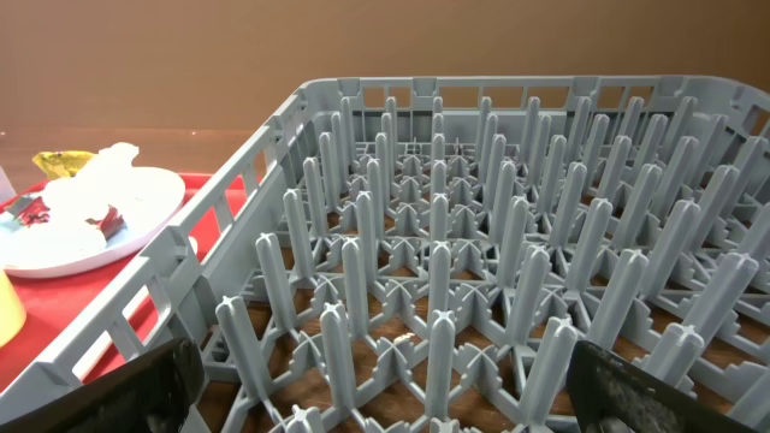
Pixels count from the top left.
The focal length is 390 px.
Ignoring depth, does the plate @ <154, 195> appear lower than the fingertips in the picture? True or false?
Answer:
False.
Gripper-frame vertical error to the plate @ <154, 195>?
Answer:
Go 85 mm down.
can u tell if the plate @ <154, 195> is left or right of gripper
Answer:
Looks like left.
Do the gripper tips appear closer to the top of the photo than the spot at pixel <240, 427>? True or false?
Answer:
True.
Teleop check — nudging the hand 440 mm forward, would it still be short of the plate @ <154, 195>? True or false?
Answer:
false
